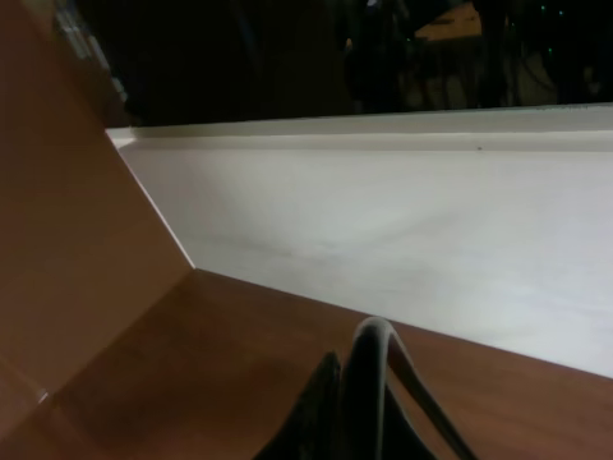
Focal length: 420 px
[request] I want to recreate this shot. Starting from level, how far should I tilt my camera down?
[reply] roughly 31 degrees
